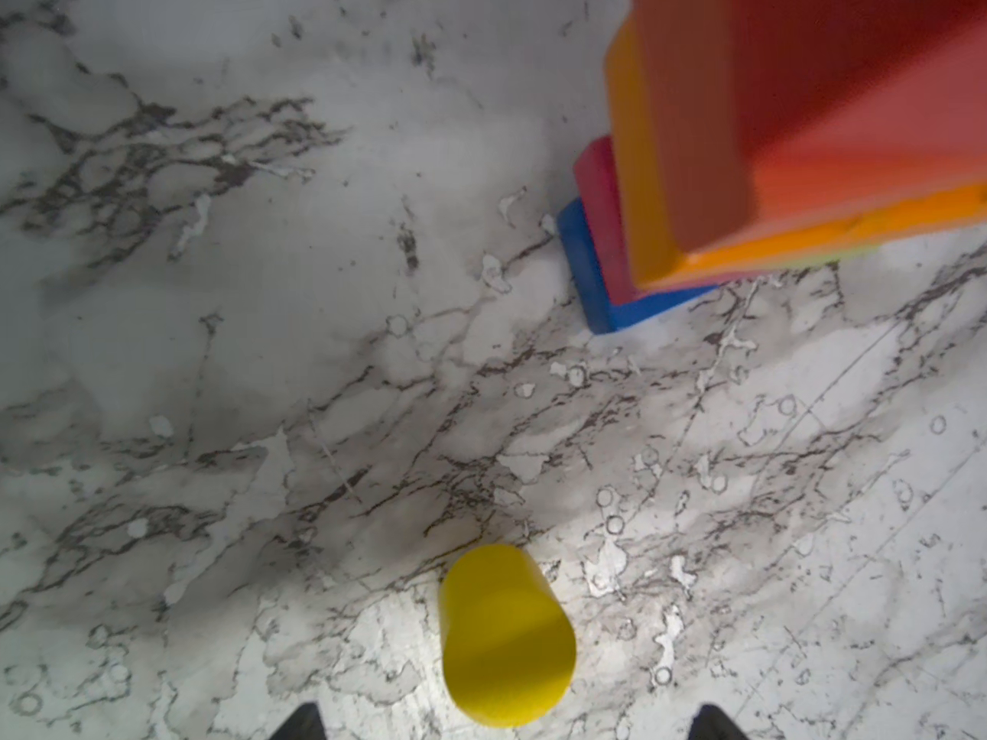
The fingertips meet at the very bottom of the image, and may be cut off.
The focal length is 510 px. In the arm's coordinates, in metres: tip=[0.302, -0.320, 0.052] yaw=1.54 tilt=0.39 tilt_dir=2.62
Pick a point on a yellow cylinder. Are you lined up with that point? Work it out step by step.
Yellow cylinder: at (501, 618)
Where the gripper would land: (486, 685)
Gap right in the image ≈ 0.004 m
Gap up in the image ≈ 0.014 m
Image right, in the arm's axes = (cos(yaw), sin(yaw)) = (cos(1.54), sin(1.54)) = (0.031, 1.000)
Image up, in the arm's axes = (-sin(yaw), cos(yaw)) = (-1.000, 0.031)
Move = gap right · image right + gap up · image up = 0.004 · (0.031, 1.000) + 0.014 · (-1.000, 0.031) = (-0.014, 0.004) m
Goal = tip + move = (0.302, -0.320) + (-0.014, 0.004) = (0.288, -0.316) m
Distance to move = √((-0.014)² + 0.004²) = 0.015 m
Lined up (within 0.02 m)? 0.015 < 0.02, so yes
